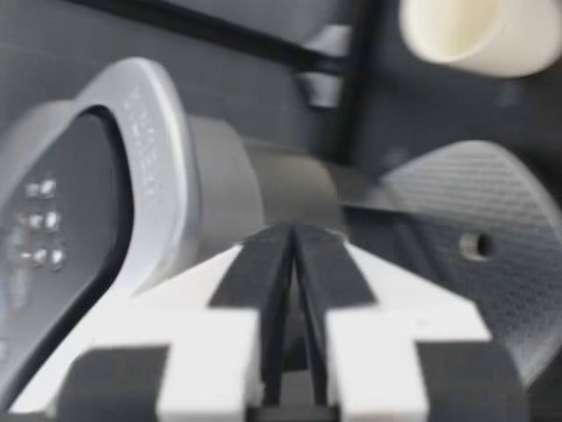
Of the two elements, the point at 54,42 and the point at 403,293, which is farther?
the point at 54,42

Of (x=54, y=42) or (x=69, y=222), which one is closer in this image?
(x=69, y=222)

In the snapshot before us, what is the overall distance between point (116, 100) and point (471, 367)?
17.8 cm

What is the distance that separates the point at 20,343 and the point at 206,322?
179mm

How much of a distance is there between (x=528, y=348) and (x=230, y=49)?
0.316m

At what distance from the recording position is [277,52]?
0.479 m

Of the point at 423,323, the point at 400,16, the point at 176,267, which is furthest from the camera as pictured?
the point at 400,16

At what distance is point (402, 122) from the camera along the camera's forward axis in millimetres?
472

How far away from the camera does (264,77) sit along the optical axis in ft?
1.623

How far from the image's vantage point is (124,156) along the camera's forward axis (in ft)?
0.640

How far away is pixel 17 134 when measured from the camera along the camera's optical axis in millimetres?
323

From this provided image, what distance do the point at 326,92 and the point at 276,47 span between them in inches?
2.65

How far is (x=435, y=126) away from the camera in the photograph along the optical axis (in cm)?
44.4

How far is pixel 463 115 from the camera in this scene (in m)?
0.421

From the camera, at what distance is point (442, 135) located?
43.7cm

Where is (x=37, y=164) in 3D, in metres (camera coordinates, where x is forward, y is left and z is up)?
(0.233, 0.109, 0.018)

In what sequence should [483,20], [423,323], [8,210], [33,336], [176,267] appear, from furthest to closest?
[483,20]
[8,210]
[33,336]
[176,267]
[423,323]

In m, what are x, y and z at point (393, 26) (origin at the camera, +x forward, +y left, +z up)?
(0.485, -0.082, 0.157)

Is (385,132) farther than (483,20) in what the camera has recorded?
Yes

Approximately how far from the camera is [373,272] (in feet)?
0.273

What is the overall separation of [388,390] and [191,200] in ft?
0.422

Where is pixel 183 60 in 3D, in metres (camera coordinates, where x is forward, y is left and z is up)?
(0.447, 0.092, 0.118)
